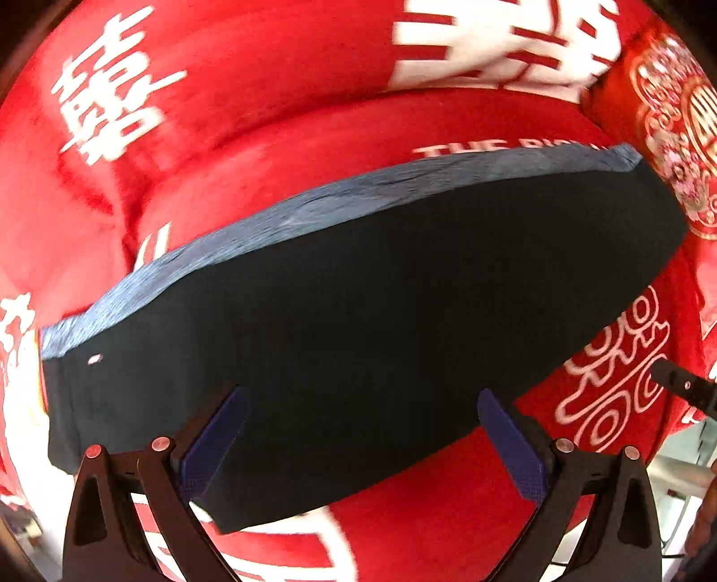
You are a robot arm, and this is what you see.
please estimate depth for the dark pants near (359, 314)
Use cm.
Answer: 16.0 cm.
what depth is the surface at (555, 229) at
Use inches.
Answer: 6.5 in.
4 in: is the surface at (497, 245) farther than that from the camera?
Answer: Yes.
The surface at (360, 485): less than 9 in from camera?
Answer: Yes.
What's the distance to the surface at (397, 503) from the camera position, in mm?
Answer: 132 mm.
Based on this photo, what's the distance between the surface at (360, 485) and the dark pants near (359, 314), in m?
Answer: 0.101 m.
